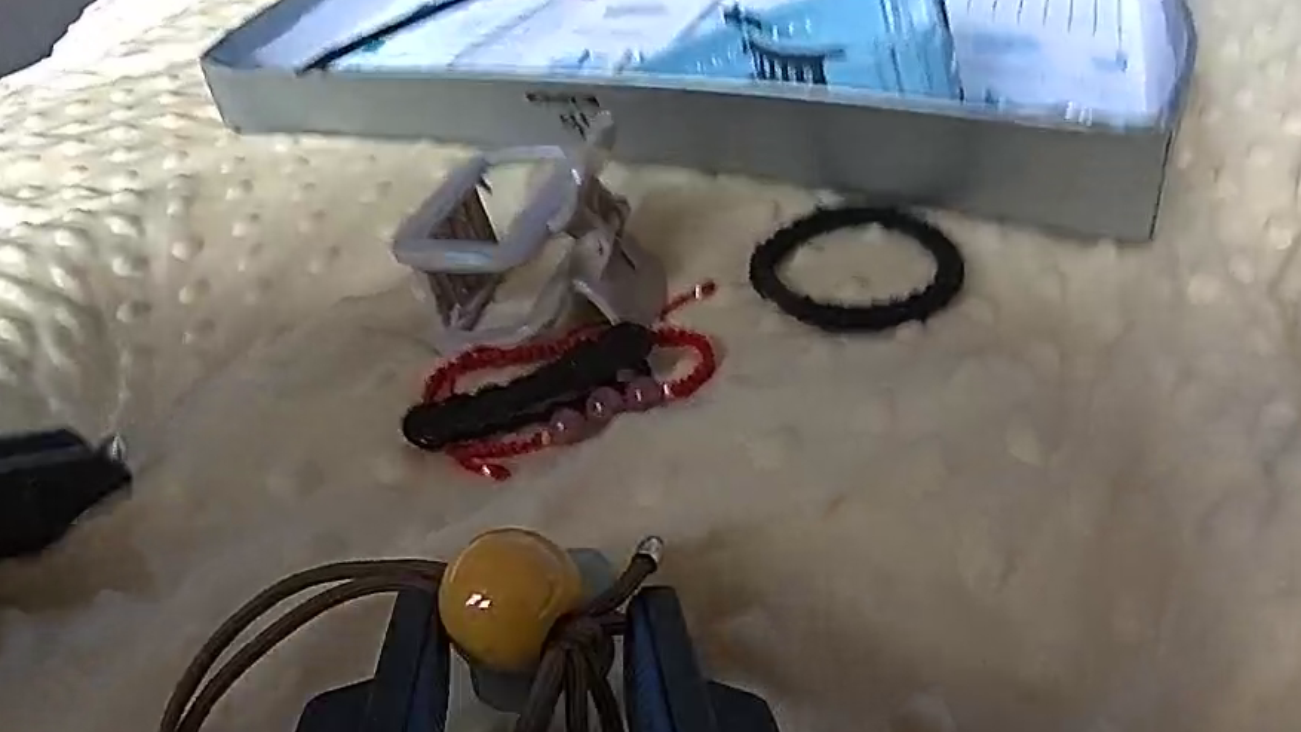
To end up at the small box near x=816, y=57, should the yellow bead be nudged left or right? right
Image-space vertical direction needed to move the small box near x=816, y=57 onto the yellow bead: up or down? down
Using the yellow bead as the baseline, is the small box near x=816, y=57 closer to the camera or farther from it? farther
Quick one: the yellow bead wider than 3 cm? no
